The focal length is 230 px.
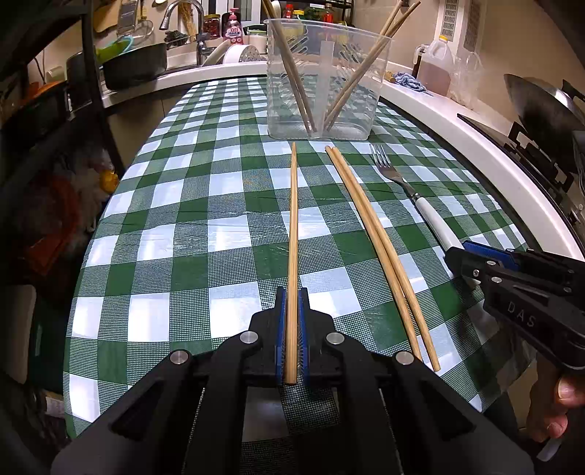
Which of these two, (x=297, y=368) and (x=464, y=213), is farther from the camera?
(x=464, y=213)

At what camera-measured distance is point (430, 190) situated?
215 millimetres

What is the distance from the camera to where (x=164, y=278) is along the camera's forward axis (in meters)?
0.131

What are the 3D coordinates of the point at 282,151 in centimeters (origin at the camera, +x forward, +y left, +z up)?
(23.9, 1.3, 9.7)

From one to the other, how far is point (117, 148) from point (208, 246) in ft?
2.537

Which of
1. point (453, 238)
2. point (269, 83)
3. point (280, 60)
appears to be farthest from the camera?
point (269, 83)

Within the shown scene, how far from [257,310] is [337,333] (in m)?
0.058

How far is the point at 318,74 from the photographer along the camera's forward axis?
0.208m

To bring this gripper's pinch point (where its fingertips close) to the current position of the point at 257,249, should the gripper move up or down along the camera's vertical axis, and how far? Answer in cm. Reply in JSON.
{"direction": "up", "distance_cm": 2.7}

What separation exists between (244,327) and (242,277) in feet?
0.107

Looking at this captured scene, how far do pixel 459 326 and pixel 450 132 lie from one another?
327 millimetres

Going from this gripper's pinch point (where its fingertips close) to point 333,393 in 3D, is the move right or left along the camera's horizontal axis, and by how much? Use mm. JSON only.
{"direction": "right", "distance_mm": 21}

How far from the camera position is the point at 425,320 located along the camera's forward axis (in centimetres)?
12.2

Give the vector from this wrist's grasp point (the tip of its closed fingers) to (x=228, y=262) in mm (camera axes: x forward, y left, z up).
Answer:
(12, 42, 18)

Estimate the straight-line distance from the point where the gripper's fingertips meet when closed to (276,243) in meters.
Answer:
0.042

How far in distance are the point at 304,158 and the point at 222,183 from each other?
0.092 metres

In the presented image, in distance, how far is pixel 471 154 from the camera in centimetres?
25.1

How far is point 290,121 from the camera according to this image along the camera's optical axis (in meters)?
0.250

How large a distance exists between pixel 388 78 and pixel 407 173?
1.471 ft

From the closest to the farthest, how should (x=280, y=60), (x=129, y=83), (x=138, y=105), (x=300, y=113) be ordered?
(x=280, y=60), (x=300, y=113), (x=129, y=83), (x=138, y=105)

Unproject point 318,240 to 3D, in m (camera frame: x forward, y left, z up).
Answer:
(0.160, -0.018, -0.002)

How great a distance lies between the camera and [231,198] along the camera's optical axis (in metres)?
0.183

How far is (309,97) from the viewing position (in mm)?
229

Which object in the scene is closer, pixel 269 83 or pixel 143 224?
pixel 143 224

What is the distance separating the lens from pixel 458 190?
224 mm

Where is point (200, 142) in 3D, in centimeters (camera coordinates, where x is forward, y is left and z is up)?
(25.1, 11.9, 12.1)

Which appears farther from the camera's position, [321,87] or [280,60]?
[321,87]
